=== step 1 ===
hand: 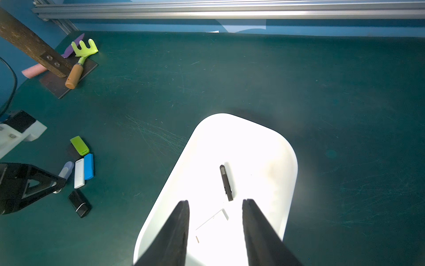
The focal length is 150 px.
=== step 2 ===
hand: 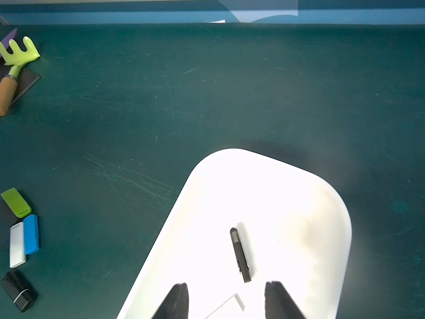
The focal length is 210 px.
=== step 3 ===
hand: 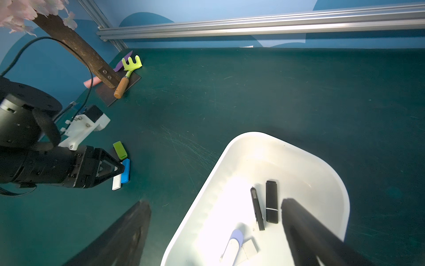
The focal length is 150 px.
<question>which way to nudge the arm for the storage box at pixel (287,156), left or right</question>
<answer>Right.</answer>
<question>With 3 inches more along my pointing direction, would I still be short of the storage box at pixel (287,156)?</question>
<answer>Yes.</answer>
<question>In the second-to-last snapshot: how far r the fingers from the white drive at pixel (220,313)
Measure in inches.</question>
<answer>6.5 inches.</answer>
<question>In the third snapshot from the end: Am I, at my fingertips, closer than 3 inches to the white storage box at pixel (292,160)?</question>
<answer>No.</answer>
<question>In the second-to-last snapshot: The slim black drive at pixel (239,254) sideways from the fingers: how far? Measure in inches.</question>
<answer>Right 0.8 inches.</answer>
